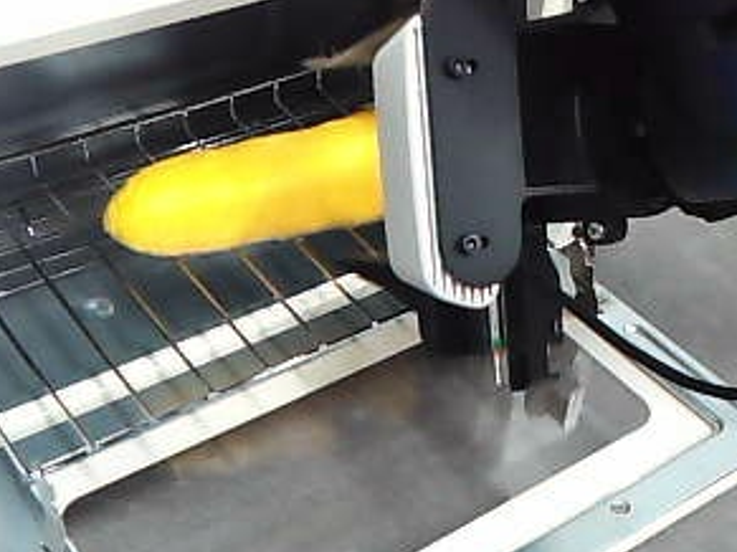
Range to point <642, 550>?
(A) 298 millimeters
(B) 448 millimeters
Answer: B
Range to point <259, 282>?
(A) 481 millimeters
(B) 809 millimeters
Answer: A
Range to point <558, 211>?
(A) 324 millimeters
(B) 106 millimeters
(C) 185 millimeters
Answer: A
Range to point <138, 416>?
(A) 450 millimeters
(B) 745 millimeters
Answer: A
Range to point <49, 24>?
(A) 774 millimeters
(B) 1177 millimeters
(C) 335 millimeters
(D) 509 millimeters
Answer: C
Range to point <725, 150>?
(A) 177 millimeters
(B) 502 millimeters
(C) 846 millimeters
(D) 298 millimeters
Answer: D
